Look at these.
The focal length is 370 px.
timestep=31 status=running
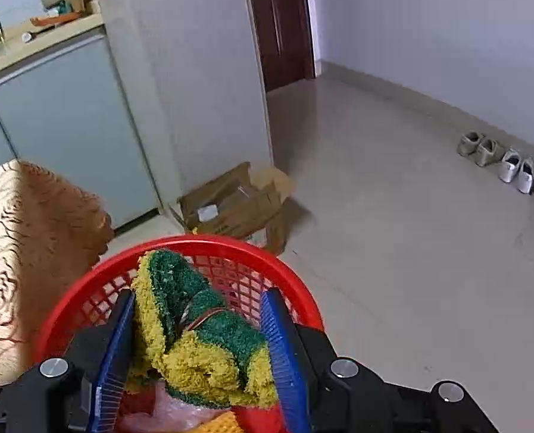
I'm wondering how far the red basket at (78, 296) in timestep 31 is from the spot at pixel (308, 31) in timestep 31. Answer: 223.7 centimeters
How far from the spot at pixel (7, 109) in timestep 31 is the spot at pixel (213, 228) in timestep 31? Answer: 68.2 centimeters
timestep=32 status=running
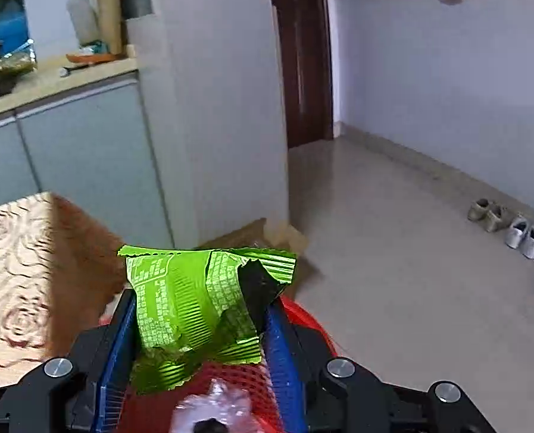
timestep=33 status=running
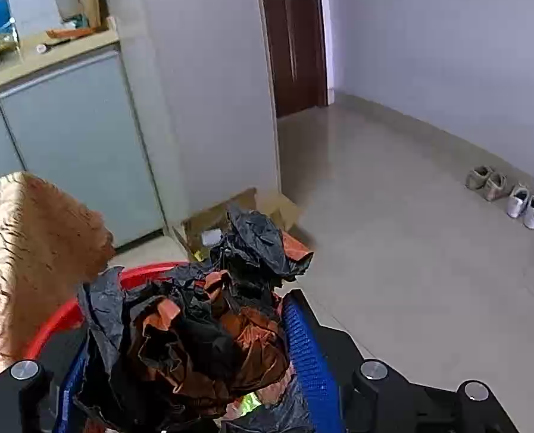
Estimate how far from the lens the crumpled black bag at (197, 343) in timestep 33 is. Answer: 9.2 centimeters
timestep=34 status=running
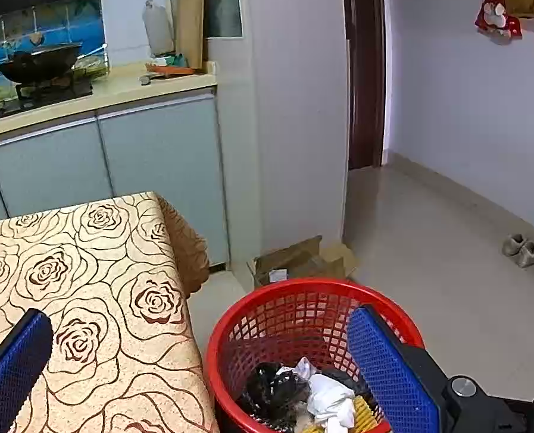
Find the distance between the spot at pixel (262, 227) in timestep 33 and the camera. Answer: 10.4 centimeters
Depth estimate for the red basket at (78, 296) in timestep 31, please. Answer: 26.2 centimeters
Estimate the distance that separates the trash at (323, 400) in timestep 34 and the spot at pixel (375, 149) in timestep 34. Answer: 229.6 centimeters
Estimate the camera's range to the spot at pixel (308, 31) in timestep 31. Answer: 208.9 centimeters
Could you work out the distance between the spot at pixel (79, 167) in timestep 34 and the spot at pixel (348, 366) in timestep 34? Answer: 95.6 centimeters
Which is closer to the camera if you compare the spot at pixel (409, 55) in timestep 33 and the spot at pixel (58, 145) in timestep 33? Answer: the spot at pixel (58, 145) in timestep 33
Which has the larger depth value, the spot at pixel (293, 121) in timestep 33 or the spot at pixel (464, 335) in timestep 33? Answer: the spot at pixel (293, 121) in timestep 33
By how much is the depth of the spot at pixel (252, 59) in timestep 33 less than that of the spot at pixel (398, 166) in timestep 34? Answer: 149.5 centimeters
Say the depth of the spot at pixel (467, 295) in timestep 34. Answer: 130.8 centimeters
